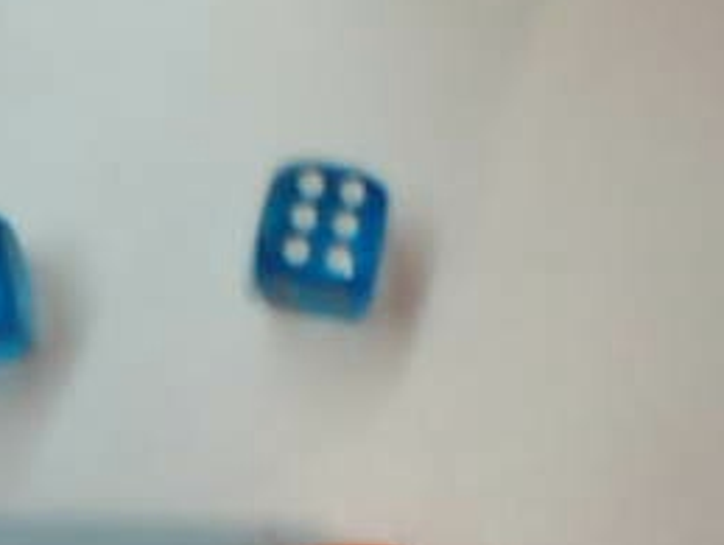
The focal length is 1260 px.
I'd like to know the distance between the surface at (269, 9) and the surface at (641, 236). [millimeters] Answer in a sentence.
Answer:
The vector from the surface at (269, 9) to the surface at (641, 236) has a length of 48 mm.
How far away from the viewer does the surface at (269, 9) sit? [millimeters] Answer in a sentence.
Answer:
In camera coordinates, the surface at (269, 9) has a depth of 139 mm.
The surface at (37, 15) is how far from the surface at (102, 490)? [millimeters] Answer in a sentence.
Answer:
The 3D distance between the surface at (102, 490) and the surface at (37, 15) comes to 51 mm.
